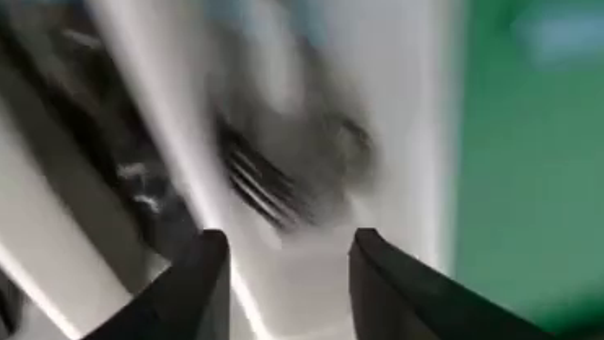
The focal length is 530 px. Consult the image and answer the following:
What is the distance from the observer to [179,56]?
5.37 inches

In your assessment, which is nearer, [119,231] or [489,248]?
[119,231]

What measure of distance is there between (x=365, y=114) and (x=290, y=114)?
0.02 metres

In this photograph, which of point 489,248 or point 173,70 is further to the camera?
point 489,248

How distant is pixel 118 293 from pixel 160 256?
0.03 m

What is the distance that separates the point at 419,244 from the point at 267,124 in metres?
0.07

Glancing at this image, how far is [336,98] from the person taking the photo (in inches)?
6.23

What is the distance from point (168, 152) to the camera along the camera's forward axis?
155 mm

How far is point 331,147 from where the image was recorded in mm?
169

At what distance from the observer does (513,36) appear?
6.75 inches

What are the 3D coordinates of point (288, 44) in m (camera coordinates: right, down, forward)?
(-0.004, -0.035, 0.146)

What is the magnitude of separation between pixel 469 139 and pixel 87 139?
0.13 m

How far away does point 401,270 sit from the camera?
3.52 inches

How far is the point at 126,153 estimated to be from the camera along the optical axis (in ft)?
0.51

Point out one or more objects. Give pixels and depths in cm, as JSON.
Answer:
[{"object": "fork", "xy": [269, 173], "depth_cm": 17.0}]

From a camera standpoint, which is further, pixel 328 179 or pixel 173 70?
pixel 328 179

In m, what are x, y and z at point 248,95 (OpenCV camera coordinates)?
(-0.016, -0.022, 0.152)

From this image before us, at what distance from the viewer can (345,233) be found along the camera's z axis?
0.20m
